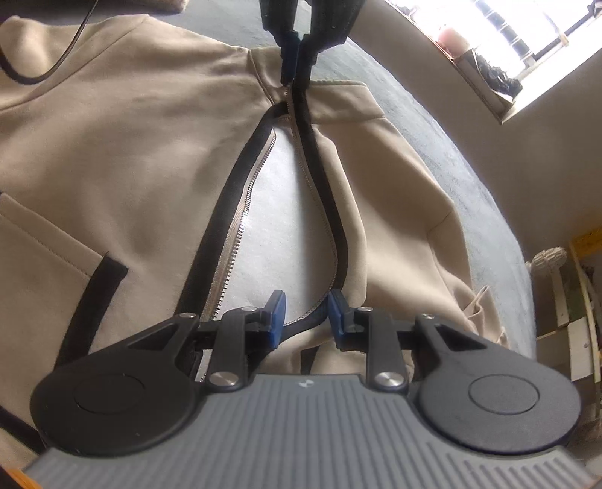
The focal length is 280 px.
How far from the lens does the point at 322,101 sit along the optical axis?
0.872 feet

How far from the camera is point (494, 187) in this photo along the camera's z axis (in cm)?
115.3

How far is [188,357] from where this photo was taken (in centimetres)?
7.1

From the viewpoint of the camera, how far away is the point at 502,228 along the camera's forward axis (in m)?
0.52

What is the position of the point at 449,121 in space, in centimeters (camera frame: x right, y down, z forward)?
(68.5, -52.5, 112.7)

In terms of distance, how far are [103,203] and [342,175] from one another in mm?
175

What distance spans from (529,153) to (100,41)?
4.934ft

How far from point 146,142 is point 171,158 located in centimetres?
2.1

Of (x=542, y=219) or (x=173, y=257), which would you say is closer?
(x=173, y=257)

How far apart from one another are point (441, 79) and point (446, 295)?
48.29 inches

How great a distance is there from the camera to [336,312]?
110 mm

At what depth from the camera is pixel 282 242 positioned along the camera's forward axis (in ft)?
0.61

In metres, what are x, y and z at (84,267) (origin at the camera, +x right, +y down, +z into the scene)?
(-0.114, 0.018, 0.113)

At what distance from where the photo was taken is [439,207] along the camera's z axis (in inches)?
10.67

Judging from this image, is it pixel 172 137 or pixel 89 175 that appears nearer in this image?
pixel 89 175

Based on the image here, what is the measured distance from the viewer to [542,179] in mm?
986

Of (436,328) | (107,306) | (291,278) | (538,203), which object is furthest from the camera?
(538,203)

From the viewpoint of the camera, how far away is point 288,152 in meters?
0.23

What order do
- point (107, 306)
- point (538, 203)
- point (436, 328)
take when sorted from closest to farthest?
point (436, 328) → point (107, 306) → point (538, 203)

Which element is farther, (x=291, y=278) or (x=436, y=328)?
(x=291, y=278)

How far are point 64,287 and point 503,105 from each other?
1.57 m

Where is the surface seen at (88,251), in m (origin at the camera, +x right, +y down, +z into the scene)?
(-0.114, 0.010, 0.117)

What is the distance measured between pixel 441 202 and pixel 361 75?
1.045ft
